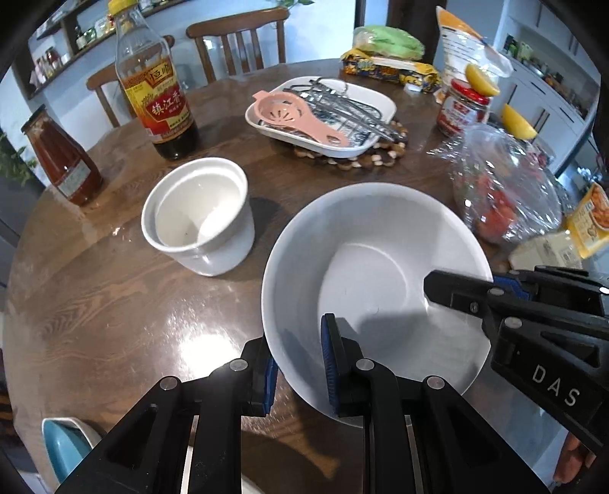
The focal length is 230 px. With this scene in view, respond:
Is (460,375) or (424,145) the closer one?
(460,375)

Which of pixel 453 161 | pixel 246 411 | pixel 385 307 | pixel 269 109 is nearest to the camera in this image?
pixel 246 411

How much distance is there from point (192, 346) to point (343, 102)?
284mm

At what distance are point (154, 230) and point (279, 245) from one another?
0.11 m

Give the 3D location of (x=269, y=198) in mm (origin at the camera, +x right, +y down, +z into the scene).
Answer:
(-32, -59, 220)

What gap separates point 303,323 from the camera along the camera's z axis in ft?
0.38

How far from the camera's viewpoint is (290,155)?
0.804ft

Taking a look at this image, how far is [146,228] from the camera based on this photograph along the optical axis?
0.14 metres

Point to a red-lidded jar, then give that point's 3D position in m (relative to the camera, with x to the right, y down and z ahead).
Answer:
[463,110], at (0.214, -0.199, 0.211)

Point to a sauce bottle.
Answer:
[61, 160]

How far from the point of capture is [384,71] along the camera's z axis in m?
0.32

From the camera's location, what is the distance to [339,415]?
66 mm

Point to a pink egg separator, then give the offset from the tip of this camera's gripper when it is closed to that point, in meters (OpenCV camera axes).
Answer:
(306,120), offset (0.004, -0.174, 0.075)

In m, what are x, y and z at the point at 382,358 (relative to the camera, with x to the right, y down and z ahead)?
(0.045, 0.057, 0.119)

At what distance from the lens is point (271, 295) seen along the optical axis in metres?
0.09

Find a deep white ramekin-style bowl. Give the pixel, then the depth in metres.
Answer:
[198,213], 0.190 metres

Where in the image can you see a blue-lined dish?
[65, 448]

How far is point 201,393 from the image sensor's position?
0.215 feet

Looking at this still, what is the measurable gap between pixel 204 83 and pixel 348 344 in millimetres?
1334

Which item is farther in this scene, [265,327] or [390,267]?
[390,267]

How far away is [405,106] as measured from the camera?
305mm

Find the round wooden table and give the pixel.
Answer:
[95, 304]

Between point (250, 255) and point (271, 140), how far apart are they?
0.514ft
